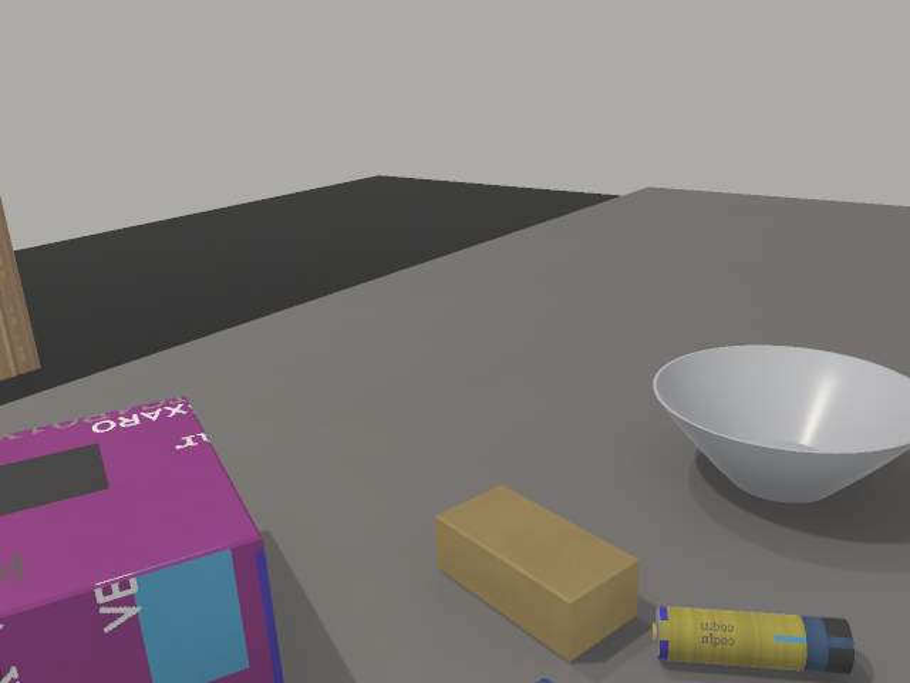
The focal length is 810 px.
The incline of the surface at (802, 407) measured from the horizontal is 49°.
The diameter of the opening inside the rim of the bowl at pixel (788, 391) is 4 inches.
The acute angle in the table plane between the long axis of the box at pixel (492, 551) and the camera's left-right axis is 51°.
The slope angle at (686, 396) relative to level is 51°.
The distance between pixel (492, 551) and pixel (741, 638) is 3 inches.
